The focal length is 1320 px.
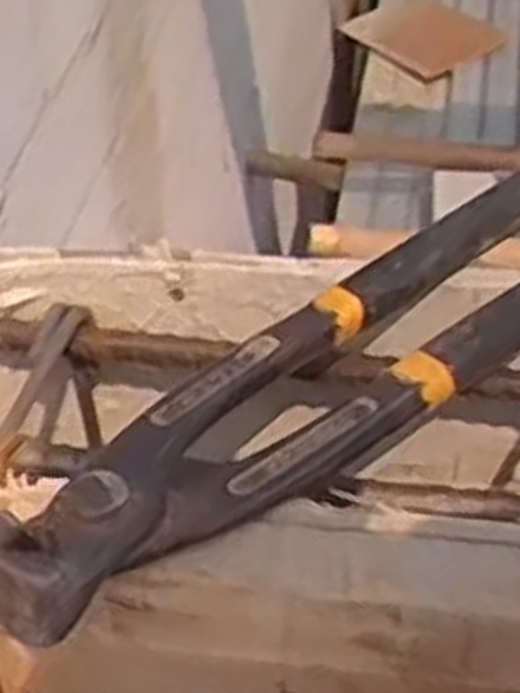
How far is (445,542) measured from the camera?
0.280m

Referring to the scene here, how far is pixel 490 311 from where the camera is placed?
0.321m

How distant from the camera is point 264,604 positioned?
0.898ft

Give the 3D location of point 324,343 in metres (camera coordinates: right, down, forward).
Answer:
(0.016, -0.001, 0.323)

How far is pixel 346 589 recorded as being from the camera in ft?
0.885

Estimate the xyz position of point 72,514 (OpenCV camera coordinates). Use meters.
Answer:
(-0.037, 0.033, 0.260)

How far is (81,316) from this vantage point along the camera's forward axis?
14.20 inches

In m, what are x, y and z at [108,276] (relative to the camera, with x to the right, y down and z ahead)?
(-0.042, -0.019, 0.365)

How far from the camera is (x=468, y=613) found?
268 millimetres

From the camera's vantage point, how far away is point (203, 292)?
36.6 centimetres

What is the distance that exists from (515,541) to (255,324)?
11.5 cm

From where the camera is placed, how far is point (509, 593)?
10.60 inches

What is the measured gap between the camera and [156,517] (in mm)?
264
